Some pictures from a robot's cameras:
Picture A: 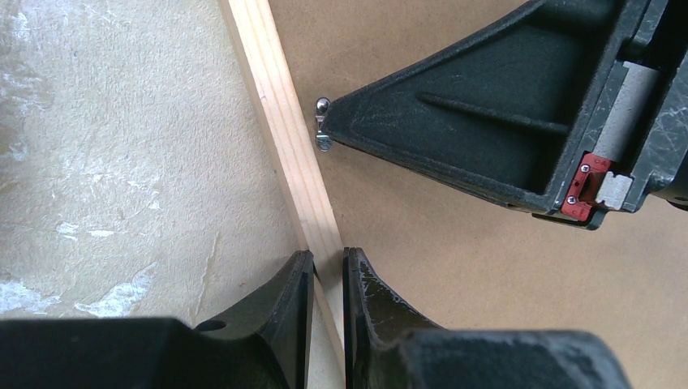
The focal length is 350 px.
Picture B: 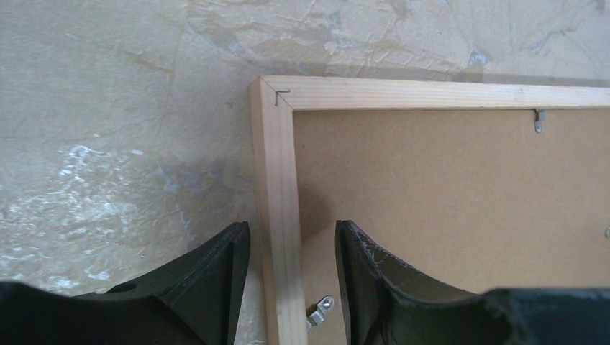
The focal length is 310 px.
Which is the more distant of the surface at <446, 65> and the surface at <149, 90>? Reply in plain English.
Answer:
The surface at <446, 65> sits farther back.
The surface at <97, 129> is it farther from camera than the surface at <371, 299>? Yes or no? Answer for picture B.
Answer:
yes
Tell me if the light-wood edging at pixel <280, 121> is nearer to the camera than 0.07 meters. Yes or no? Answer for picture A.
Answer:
no
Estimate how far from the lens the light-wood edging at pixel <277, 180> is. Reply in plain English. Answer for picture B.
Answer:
Roughly 0.145 meters from the viewpoint.
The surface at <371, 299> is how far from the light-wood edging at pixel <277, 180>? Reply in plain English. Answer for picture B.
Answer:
0.080 meters
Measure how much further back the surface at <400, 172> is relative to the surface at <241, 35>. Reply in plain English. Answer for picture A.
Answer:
The surface at <400, 172> is farther by 0.044 meters.
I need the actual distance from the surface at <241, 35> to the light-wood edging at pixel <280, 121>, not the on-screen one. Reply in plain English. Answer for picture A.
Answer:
My estimate is 0.034 meters.
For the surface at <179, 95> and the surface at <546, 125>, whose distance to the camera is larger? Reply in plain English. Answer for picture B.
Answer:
The surface at <546, 125> lies farther out.
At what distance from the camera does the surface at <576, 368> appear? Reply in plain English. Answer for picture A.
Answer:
It's about 0.030 meters away.
